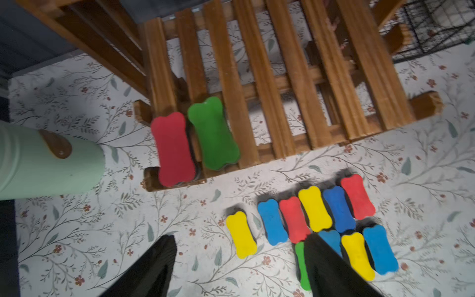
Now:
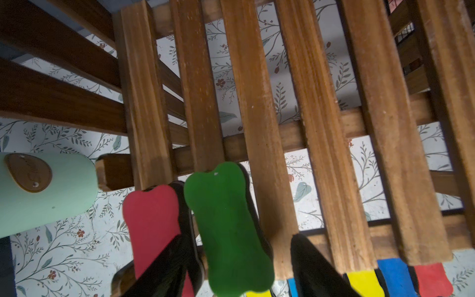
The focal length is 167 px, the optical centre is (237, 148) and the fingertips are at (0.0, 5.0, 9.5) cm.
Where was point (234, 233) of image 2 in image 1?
[216, 132]
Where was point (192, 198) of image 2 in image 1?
[193, 116]
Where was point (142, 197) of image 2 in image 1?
[163, 120]
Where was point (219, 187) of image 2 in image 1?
[207, 109]
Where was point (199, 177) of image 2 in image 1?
[196, 105]
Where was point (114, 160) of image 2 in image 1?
[143, 104]
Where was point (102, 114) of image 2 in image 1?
[131, 83]
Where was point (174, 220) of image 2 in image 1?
[182, 130]
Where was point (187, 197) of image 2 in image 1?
[189, 116]
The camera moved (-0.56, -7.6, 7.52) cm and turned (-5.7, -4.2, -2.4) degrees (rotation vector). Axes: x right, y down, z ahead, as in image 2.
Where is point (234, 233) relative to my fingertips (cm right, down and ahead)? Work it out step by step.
Same point in image 1: (216, 132)
Lens distortion: small
Without the rotation = (216, 132) rotated by (5.7, 4.2, 2.4) degrees = (229, 115)
Shift in y = 115 - 233 = -118 px
Pixels from centre = 115 - 148 = -33 px
Depth = (focal length · move down - pixels from centre · move ahead) / shift = (167 · (-7.6) - (-33) · 7.52) / (-118) = (-1269.2 - (-248.16)) / (-118) = -1021.04 / (-118) = 8.7 cm
Right of the camera ≈ -0.1 cm
Down from the camera ≈ 4.1 cm
Offset = (right, down, depth) - fingertips = (-0.1, 4.1, 8.7) - (0.0, 5.0, 9.5) = (-0.1, -0.9, -0.8) cm
If I closed now, would that point be between the fingertips? maybe
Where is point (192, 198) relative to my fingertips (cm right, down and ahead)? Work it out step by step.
Same point in image 1: (193, 116)
Lens distortion: small
Without the rotation = (193, 116) rotated by (5.7, 4.2, 2.4) degrees = (207, 97)
Shift in y = 97 - 198 = -101 px
Pixels from centre = 97 - 148 = -51 px
Depth = (focal length · move down - pixels from centre · move ahead) / shift = (167 · (-7.6) - (-51) · 7.52) / (-101) = (-1269.2 - (-383.52)) / (-101) = -885.68 / (-101) = 8.8 cm
Right of the camera = (x - centre x) · depth / focal length = (192 - 237) · 8.8 / 167 = -2.4 cm
Down from the camera = (y - centre y) · depth / focal length = (198 - 148) · 8.8 / 167 = 2.6 cm
Offset = (right, down, depth) - fingertips = (-2.4, 2.6, 8.8) - (0.0, 5.0, 9.5) = (-2.4, -2.4, -0.7) cm
If I closed now, would that point be between the fingertips? no
